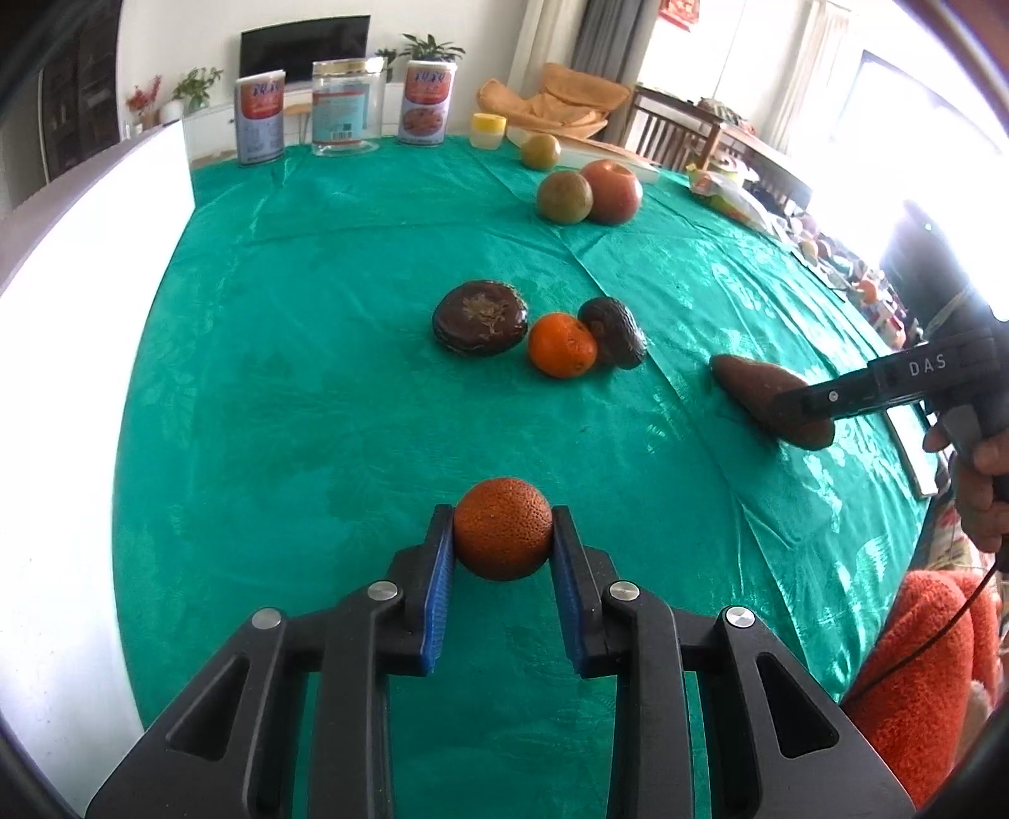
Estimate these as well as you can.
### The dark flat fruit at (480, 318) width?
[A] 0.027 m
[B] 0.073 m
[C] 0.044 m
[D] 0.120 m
[C]

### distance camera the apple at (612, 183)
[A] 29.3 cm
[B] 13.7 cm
[A]

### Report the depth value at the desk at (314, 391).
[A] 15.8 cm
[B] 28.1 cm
[A]

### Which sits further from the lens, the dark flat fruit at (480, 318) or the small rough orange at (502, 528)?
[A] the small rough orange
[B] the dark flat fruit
[B]

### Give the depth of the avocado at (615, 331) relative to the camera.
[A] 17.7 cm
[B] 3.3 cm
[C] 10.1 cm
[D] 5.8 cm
[A]

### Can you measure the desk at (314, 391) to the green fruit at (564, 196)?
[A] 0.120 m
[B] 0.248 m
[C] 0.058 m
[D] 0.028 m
[B]

